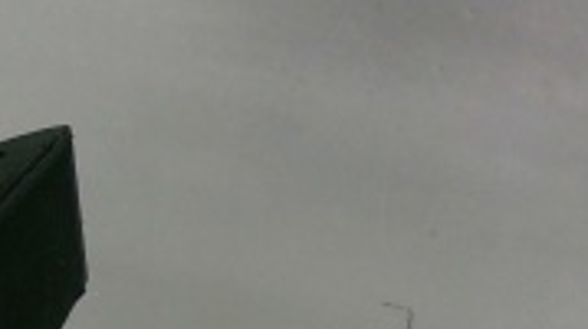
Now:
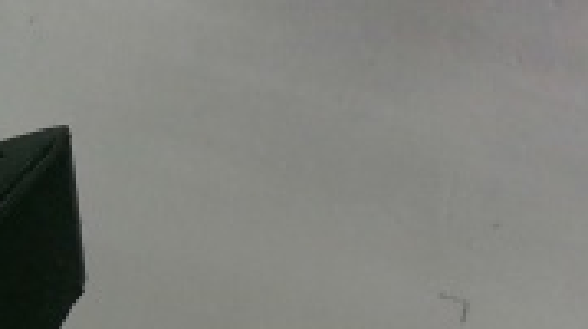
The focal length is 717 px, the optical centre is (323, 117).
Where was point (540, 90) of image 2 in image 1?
[464, 98]
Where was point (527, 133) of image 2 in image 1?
[455, 141]
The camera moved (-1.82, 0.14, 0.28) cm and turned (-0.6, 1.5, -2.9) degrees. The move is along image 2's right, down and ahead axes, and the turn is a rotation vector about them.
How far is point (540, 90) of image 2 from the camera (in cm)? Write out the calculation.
In image 1: (464, 98)
Lens distortion: small
With the camera's turn undone = (464, 98) rotated by (0.6, -1.5, 2.9) degrees = (446, 97)
Parallax in x = 446 − 540 = -94 px
Pixels from centre = 446 − 323 = 123 px
Depth = (focal length × move right − pixels from centre × move ahead) ÷ parallax = (717 × (-1.82) − 123 × 0.28) ÷ (-94) = (-1304.94 − 34.44) ÷ (-94) = -1339.38 ÷ (-94) = 14.2 cm
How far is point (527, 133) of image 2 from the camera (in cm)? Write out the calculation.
In image 1: (455, 141)
Lens distortion: small
With the camera's turn undone = (455, 141) rotated by (0.6, -1.5, 2.9) degrees = (434, 140)
Parallax in x = 434 − 527 = -93 px
Pixels from centre = 434 − 323 = 111 px
Depth = (focal length × move right − pixels from centre × move ahead) ÷ parallax = (717 × (-1.82) − 111 × 0.28) ÷ (-93) = (-1304.94 − 31.08) ÷ (-93) = -1336.02 ÷ (-93) = 14.4 cm
